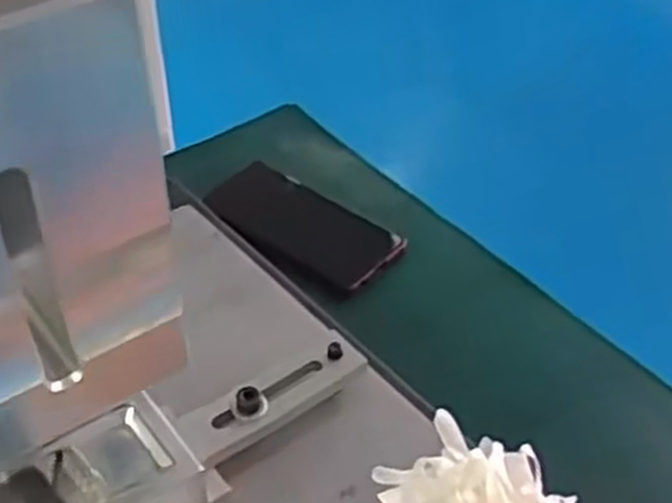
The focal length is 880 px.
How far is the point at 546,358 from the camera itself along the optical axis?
604 mm

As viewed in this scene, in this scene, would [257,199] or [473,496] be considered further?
[257,199]

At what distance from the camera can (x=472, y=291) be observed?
641 millimetres

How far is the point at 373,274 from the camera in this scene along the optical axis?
2.118 ft

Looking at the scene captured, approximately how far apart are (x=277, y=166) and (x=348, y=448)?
34.3cm

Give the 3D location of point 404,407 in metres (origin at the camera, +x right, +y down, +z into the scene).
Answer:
(0.034, 0.081, 0.453)

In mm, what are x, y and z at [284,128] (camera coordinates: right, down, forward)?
(-46, -104, 753)

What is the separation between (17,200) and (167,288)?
0.07 m

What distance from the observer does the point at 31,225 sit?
254 mm

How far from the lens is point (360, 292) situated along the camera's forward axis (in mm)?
652

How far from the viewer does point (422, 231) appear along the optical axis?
2.169ft

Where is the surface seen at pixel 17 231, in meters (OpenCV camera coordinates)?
(-0.094, -0.006, 0.252)

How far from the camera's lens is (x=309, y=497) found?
0.42 m

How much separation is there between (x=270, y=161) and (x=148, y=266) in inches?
17.66

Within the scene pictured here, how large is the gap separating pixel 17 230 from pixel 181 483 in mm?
179

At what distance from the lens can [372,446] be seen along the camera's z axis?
0.44 meters

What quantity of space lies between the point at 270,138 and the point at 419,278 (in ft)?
0.61

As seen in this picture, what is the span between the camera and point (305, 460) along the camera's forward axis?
43.8 cm

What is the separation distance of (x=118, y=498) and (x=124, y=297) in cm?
13.2
